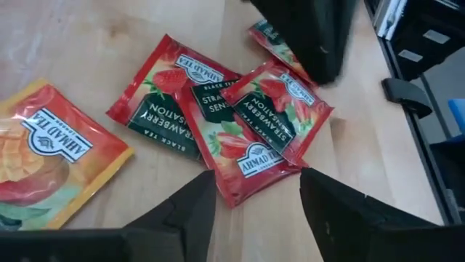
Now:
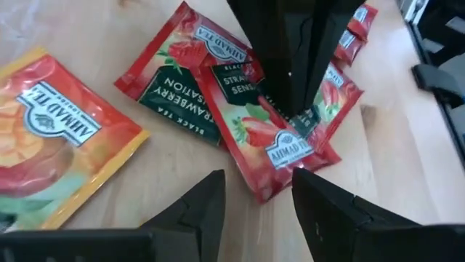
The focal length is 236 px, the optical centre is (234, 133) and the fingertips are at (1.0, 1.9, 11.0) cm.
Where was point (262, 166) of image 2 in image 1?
[234, 175]
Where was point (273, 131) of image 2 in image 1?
[245, 144]
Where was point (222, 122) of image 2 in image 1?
[200, 138]
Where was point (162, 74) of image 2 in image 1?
[147, 101]
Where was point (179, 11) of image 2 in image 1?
[162, 43]
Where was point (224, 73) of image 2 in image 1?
[203, 93]
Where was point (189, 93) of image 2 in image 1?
[171, 116]
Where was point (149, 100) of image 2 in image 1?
[136, 124]
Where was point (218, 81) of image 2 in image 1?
[197, 100]
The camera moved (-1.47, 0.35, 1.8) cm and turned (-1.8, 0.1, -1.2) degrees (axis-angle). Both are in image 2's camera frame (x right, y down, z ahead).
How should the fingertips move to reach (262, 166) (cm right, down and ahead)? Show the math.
In image 1: (234, 175)
Lens distortion: small
With the camera's turn undone = (234, 175) rotated by (1.8, -0.1, 1.2) degrees = (233, 167)
Shift in x = 233 - 262 = -29 px
Pixels from centre = 233 - 234 = -1 px
Depth = (focal length * move right - pixels from centre * move ahead) / shift = (236 * (-1.47) - (-1) * 1.8) / (-29) = (-346.92 - (-1.8)) / (-29) = -345.12 / (-29) = 11.9 cm
Right of the camera = (x - centre x) * depth / focal length = (262 - 234) * 11.9 / 236 = 1.4 cm
Down from the camera = (y - centre y) * depth / focal length = (166 - 133) * 11.9 / 236 = 1.7 cm
Offset = (right, down, depth) - fingertips = (1.4, 1.7, 11.9) - (1.0, 1.9, 11.0) = (0.4, -0.2, 0.9) cm
If I closed now, would that point be between the fingertips? maybe
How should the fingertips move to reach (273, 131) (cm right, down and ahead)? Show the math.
In image 1: (245, 144)
Lens distortion: small
With the camera's turn undone = (245, 144) rotated by (1.8, -0.1, 1.2) degrees = (244, 137)
Shift in x = 244 - 273 = -29 px
Pixels from centre = 244 - 234 = 10 px
Depth = (focal length * move right - pixels from centre * move ahead) / shift = (236 * (-1.47) - 10 * 1.8) / (-29) = (-346.92 - 18) / (-29) = -364.92 / (-29) = 12.6 cm
Right of the camera = (x - centre x) * depth / focal length = (273 - 234) * 12.6 / 236 = 2.1 cm
Down from the camera = (y - centre y) * depth / focal length = (131 - 133) * 12.6 / 236 = -0.1 cm
Offset = (right, down, depth) - fingertips = (2.1, -0.1, 12.6) - (1.0, 1.9, 11.0) = (1.1, -2.0, 1.6) cm
If I closed now, would that point be between the fingertips? no
